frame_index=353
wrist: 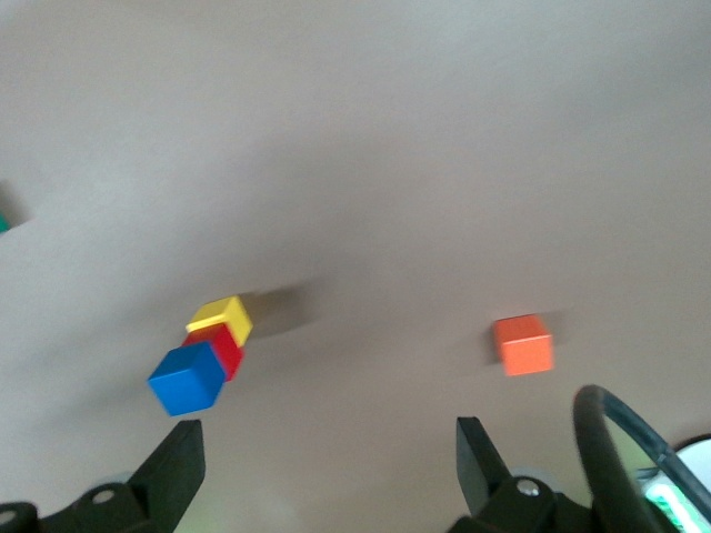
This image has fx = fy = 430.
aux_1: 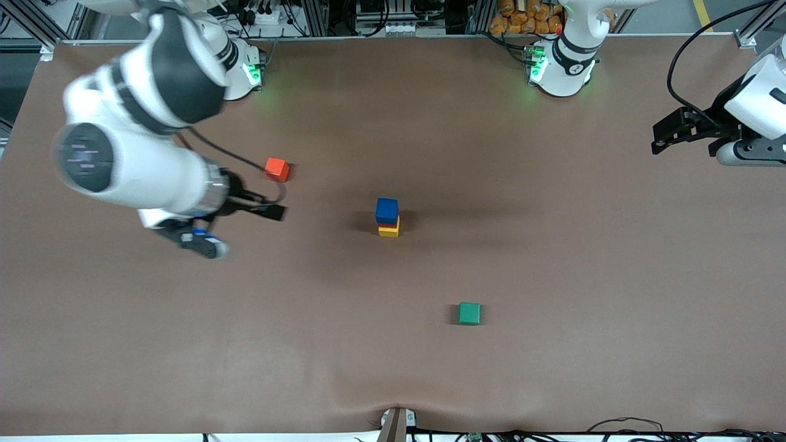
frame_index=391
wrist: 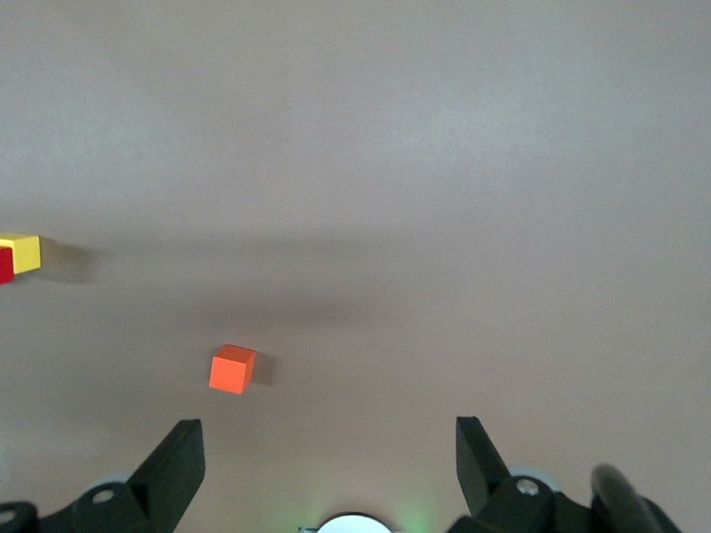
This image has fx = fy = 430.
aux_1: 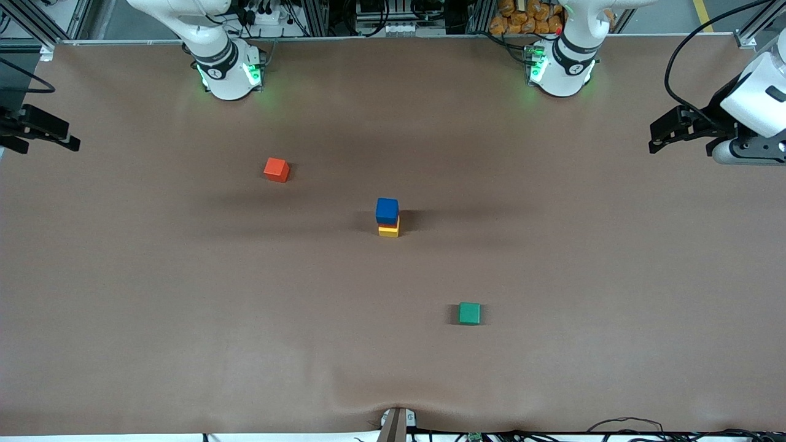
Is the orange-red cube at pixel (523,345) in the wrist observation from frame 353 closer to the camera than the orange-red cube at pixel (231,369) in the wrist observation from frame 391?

Yep

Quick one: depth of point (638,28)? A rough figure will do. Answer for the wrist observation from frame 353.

Roughly 40 centimeters

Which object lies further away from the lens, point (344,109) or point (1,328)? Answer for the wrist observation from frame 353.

Point (1,328)

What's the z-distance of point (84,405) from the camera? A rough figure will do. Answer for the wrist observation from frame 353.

Roughly 62 centimeters

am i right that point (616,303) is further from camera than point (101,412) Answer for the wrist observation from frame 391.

Nope

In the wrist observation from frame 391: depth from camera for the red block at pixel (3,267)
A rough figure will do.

Roughly 59 centimeters

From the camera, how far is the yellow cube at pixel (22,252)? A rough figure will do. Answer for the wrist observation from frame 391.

Roughly 62 centimeters

